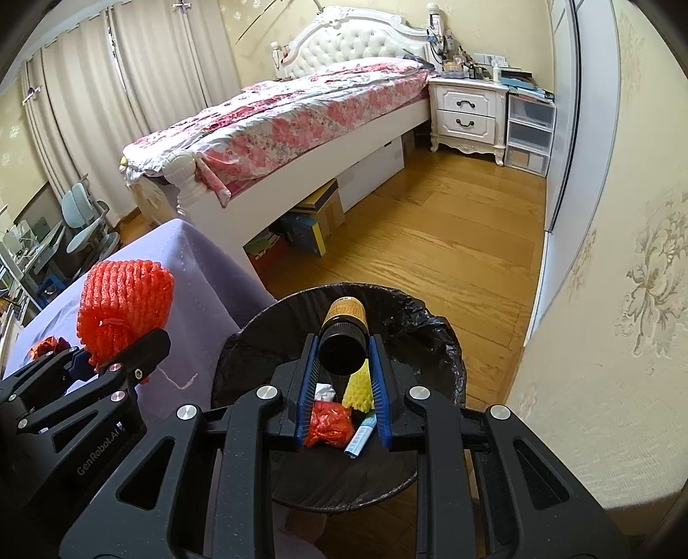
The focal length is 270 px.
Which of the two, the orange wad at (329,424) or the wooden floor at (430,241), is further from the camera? That's the wooden floor.
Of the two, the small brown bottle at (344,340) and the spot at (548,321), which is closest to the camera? The small brown bottle at (344,340) is in front.
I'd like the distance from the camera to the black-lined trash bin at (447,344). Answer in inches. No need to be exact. Roughly 10 in from the viewpoint.
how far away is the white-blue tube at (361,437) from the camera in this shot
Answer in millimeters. Approximately 259 mm.
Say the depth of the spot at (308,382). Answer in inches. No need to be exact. 3 in or so.
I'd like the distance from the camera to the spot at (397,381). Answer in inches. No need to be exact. The depth is 3 in.
